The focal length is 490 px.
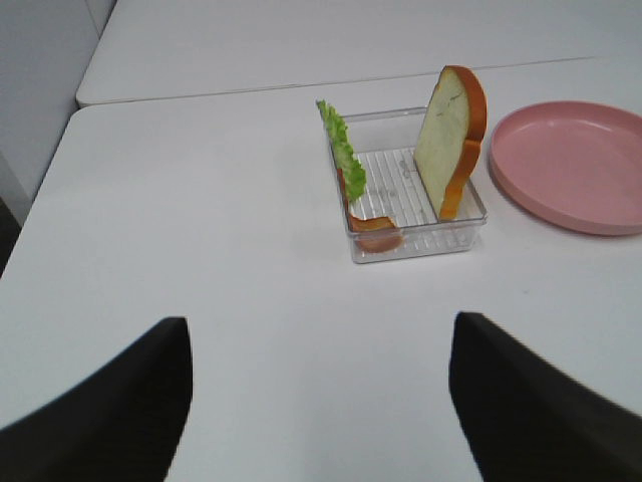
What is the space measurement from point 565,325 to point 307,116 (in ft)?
1.31

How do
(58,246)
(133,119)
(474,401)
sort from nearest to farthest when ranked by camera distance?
(474,401) → (58,246) → (133,119)

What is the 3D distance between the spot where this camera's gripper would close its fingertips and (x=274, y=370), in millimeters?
315

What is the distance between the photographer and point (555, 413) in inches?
2.99

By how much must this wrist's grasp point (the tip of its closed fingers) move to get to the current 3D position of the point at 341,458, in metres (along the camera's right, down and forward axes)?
(0.017, 0.146, 0.249)

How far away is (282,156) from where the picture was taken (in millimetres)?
612

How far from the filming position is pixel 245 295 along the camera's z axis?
471 millimetres

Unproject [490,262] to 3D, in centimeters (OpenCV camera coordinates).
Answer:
(16.9, 4.3, 49.0)

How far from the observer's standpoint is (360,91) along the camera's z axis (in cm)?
70.4

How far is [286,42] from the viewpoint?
31.77 inches

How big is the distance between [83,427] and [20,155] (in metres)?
0.57

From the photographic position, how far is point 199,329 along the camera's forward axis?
0.45 m

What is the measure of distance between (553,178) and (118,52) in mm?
668

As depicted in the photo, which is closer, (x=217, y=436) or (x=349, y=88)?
(x=217, y=436)

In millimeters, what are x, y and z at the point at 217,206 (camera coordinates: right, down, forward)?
(-114, -14, 555)

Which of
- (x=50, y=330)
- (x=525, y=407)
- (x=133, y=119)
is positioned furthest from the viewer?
(x=133, y=119)

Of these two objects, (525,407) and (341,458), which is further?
(341,458)

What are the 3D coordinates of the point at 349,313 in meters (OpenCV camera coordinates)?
(0.028, 0.087, 0.454)

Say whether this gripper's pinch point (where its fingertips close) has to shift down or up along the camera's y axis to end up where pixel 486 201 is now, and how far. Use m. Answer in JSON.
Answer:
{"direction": "up", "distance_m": 0.051}

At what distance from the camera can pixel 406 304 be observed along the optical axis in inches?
18.08

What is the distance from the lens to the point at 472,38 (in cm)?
79.5

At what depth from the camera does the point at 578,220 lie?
494mm

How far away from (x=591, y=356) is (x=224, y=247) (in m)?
0.35

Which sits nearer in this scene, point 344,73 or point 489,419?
point 489,419

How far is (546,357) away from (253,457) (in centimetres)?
25.2

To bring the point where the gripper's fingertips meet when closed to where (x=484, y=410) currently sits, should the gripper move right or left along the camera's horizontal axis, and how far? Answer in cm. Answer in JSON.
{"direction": "right", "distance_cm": 3.4}
